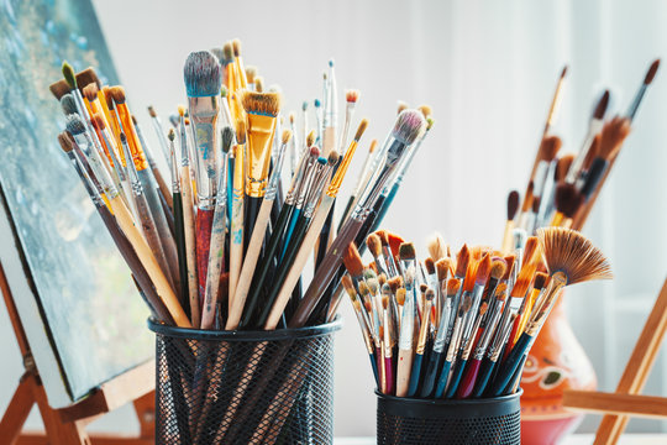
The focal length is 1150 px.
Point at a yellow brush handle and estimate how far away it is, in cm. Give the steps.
Pixel: (190, 244)
Endpoints: (184, 166), (197, 328)
Size in the image = √((197 − 184)² + (328 − 166)²) = 163 px
True size ≈ 8.3 cm
Distance from the camera = focal length × true size ÷ size in the image = 1150 × 8.3 ÷ 163 = 58.6 cm
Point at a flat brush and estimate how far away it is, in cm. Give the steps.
Pixel: (362, 209)
Endpoints: (293, 325), (419, 113)
Size in the image = √((419 − 293)² + (325 − 113)²) = 247 px
True size ≈ 12.6 cm
Distance from the camera = focal length × true size ÷ size in the image = 1150 × 12.6 ÷ 247 = 58.7 cm
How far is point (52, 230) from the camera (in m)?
0.671
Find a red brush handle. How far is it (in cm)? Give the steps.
Pixel: (203, 249)
Endpoints: (200, 307), (204, 210)
Size in the image = √((204 − 200)² + (307 − 210)²) = 97 px
True size ≈ 4.9 cm
Distance from the camera = focal length × true size ÷ size in the image = 1150 × 4.9 ÷ 97 = 58.1 cm
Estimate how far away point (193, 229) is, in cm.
58.5
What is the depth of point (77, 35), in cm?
77.3
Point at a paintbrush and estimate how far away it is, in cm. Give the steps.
Pixel: (203, 147)
Endpoints: (200, 305), (203, 51)
Size in the image = √((203 − 200)² + (305 − 51)²) = 254 px
True size ≈ 12.4 cm
Distance from the camera = focal length × true size ÷ size in the image = 1150 × 12.4 ÷ 254 = 56.1 cm
